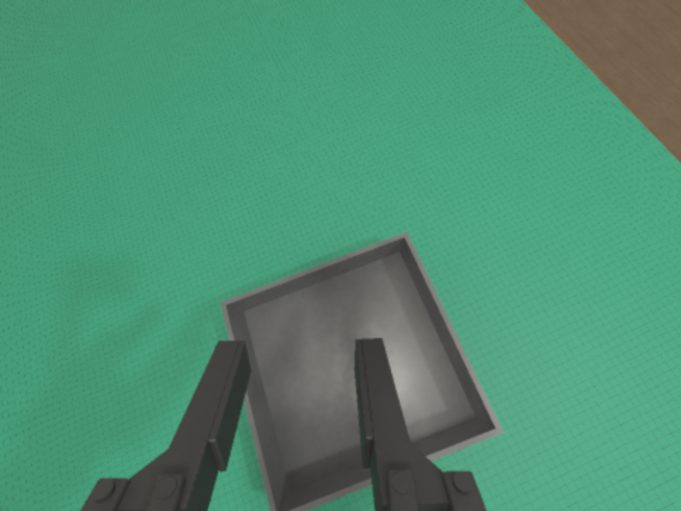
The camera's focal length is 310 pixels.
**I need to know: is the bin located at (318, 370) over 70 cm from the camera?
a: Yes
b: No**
b

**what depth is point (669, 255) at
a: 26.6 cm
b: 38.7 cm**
b

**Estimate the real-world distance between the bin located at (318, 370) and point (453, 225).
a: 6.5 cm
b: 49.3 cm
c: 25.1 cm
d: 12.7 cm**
c

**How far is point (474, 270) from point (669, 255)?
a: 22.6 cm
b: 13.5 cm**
a

